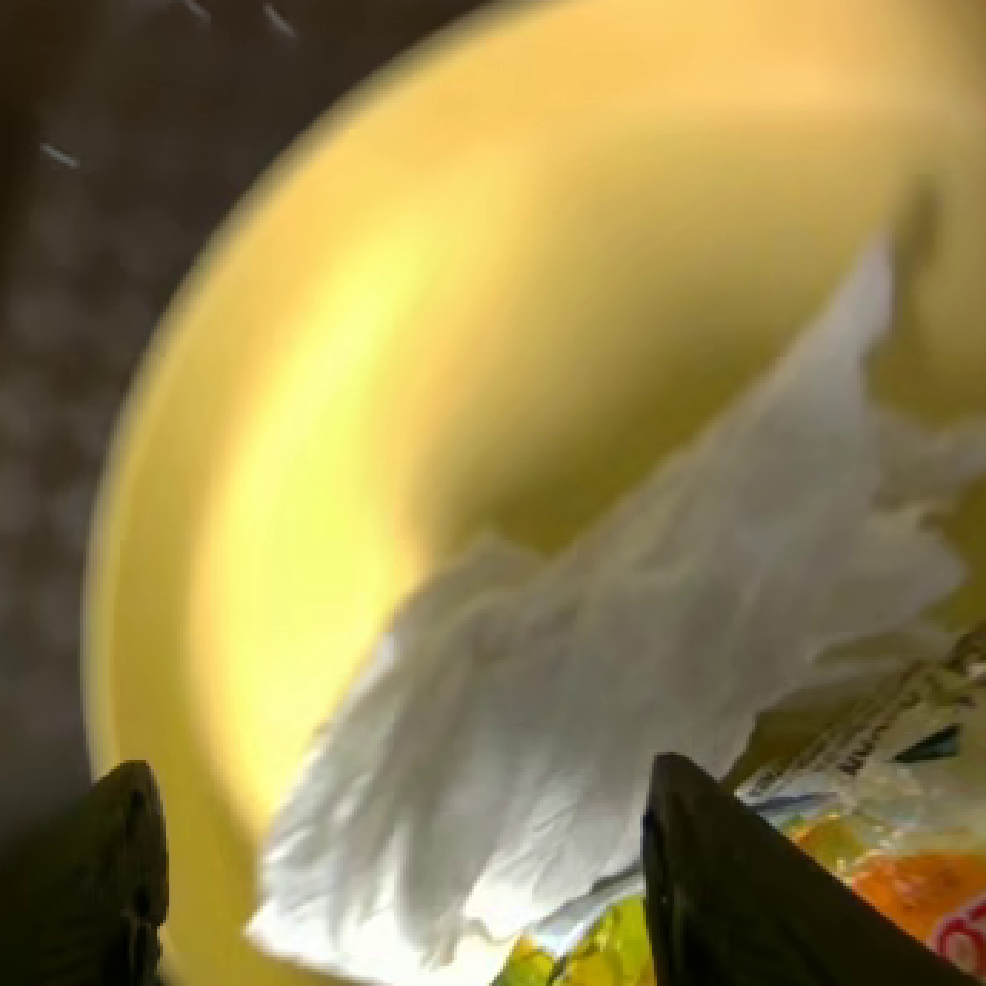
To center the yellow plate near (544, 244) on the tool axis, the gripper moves 23 mm right and 49 mm up.
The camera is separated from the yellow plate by 138 mm.
